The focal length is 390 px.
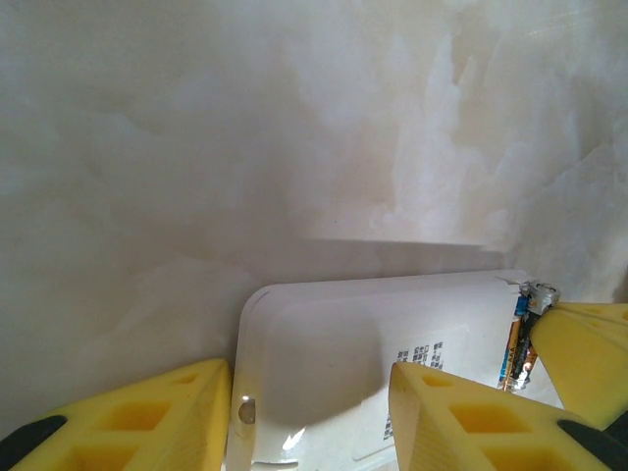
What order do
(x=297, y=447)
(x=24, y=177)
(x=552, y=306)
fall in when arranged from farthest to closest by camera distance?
(x=552, y=306) > (x=297, y=447) > (x=24, y=177)

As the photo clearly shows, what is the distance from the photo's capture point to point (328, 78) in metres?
0.09

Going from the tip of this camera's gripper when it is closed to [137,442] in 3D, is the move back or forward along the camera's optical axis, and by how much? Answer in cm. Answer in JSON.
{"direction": "back", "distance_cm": 3.6}

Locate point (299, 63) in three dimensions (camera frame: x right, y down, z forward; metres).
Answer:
(-0.002, -0.040, 0.087)

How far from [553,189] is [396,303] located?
0.359ft

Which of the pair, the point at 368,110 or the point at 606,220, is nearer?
the point at 368,110

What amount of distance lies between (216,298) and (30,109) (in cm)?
5.0

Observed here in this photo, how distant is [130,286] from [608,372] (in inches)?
5.43

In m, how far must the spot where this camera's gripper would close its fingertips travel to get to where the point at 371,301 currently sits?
0.02

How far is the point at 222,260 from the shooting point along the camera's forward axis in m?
0.09

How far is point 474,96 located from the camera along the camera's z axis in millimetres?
122

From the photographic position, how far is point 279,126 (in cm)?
8.8

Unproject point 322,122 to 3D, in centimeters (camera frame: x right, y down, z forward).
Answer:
(0.4, -2.8, 9.4)

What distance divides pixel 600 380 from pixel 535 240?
6.2 cm

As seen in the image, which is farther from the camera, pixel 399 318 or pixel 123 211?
pixel 399 318

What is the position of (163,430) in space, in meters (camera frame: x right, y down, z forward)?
(-0.023, 0.030, 0.060)

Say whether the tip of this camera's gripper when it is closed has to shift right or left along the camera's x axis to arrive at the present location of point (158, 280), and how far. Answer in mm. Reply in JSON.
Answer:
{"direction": "left", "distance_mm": 32}

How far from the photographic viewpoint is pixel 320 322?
87 millimetres

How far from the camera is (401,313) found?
0.329 feet

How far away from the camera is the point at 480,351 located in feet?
0.41

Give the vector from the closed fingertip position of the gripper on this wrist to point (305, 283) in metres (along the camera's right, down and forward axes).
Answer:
(-0.001, -0.023, 0.005)

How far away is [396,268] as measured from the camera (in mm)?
119

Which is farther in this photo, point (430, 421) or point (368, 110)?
point (368, 110)

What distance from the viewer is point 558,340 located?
135 millimetres

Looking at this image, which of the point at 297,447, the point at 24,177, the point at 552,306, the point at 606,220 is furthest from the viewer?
the point at 606,220

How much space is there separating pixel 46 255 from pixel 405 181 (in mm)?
90

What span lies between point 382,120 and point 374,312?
5.1 centimetres
